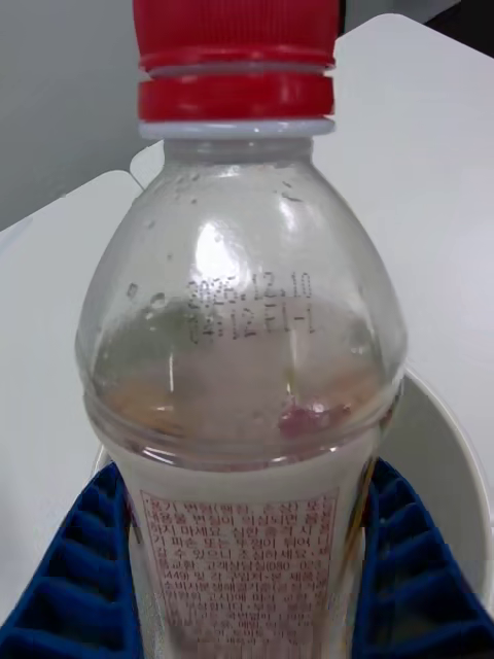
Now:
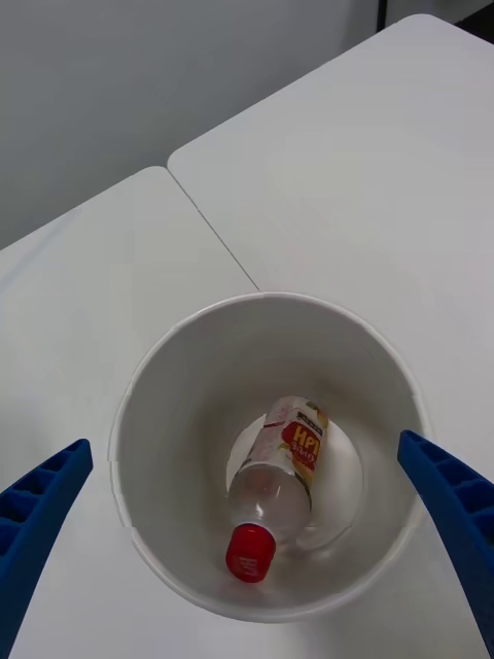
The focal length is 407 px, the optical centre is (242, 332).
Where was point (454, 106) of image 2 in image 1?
[433, 106]
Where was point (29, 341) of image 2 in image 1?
out of view
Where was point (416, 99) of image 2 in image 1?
[394, 98]
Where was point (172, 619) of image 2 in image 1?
out of view
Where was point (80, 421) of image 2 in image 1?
[43, 463]
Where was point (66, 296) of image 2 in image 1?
[21, 316]
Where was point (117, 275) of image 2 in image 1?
[80, 291]
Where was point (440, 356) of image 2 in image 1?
[442, 372]
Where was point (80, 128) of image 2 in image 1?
[31, 128]
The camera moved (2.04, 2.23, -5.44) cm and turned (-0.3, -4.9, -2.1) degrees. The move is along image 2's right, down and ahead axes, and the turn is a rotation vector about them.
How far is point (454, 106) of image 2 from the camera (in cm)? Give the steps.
Match in image 1: (433, 106)
Lens distortion: small
With the camera's turn undone = (433, 106) rotated by (0.3, 4.9, 2.1) degrees = (487, 101)
Parallax in x = 487 - 454 = 33 px
Pixels from centre = 487 - 242 = 245 px
Depth = (focal length × move right - pixels from centre × move ahead) / parallax = (407 × 2.04 - 245 × (-5.44)) / 33 = (830.28 - (-1332.8)) / 33 = 2163.08 / 33 = 65.5 cm
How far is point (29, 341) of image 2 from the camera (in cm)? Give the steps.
Match in image 1: out of view, so can't triangulate
Depth ≈ 61.3 cm
